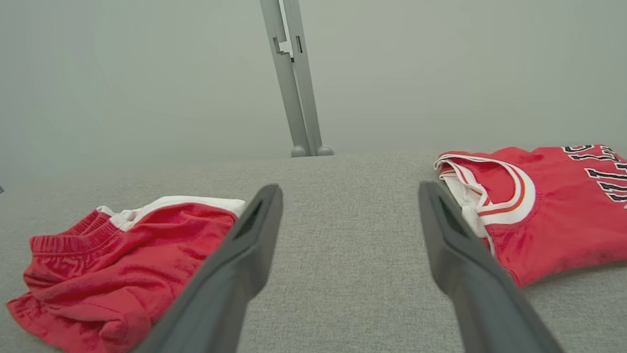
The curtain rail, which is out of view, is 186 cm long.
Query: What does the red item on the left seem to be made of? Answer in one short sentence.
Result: It seems to be made of soft fabric.
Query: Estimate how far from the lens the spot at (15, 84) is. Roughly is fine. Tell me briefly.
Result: Estimated at 92 cm.
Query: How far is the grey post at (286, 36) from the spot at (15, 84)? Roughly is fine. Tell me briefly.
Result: Approximately 75 cm.
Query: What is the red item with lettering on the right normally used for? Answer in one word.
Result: Wearing
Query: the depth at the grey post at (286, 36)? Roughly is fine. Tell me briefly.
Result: Estimated at 73 cm.
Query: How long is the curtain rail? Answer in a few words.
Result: 186 cm long
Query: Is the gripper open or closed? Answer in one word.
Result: Open
